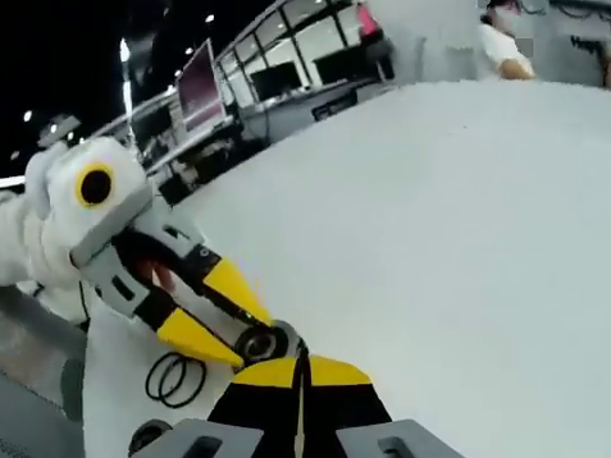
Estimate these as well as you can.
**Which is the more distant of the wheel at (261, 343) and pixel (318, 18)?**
Pixel (318, 18)

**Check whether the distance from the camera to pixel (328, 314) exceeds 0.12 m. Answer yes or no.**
Yes

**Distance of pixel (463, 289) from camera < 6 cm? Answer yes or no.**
No

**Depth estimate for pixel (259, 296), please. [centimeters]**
20.3 cm

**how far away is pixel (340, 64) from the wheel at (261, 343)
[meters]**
3.353 m

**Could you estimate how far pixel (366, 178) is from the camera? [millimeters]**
314 mm

